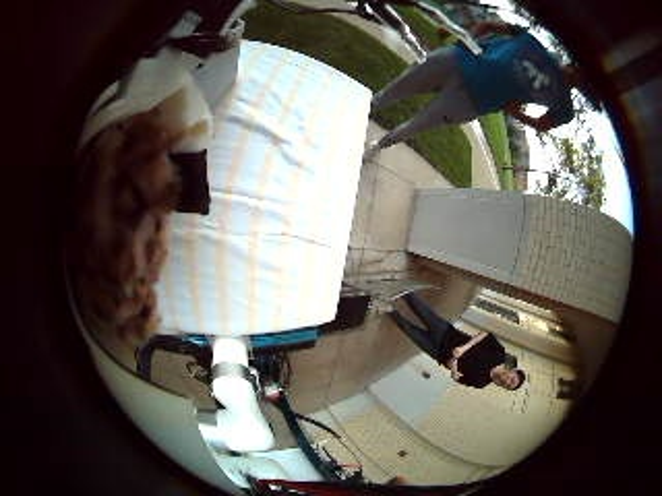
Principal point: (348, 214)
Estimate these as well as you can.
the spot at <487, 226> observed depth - 108.3 cm.
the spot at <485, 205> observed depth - 110.9 cm.
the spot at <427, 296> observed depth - 234.2 cm.
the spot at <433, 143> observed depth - 177.6 cm.
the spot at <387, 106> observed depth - 127.7 cm.
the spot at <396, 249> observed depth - 168.6 cm.
